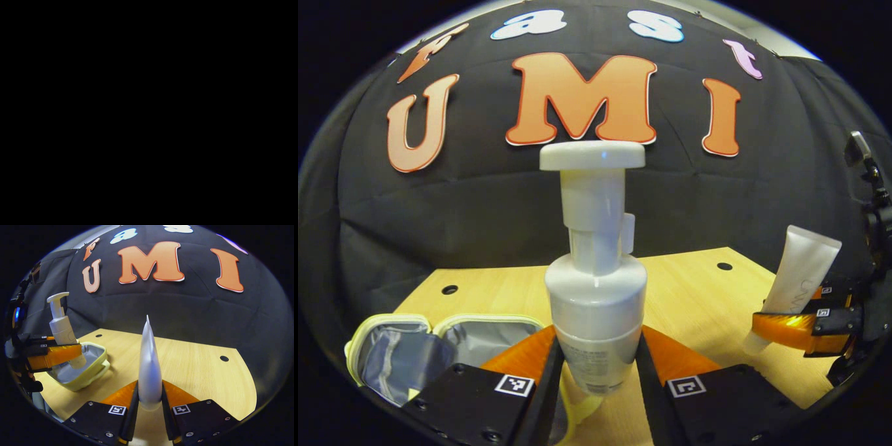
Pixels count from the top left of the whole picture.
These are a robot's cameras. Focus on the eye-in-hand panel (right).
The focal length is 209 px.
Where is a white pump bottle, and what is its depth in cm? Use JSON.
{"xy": [595, 288], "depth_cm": 8.3}
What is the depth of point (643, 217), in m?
0.60
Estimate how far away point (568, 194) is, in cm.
7.5
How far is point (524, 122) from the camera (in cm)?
42.0
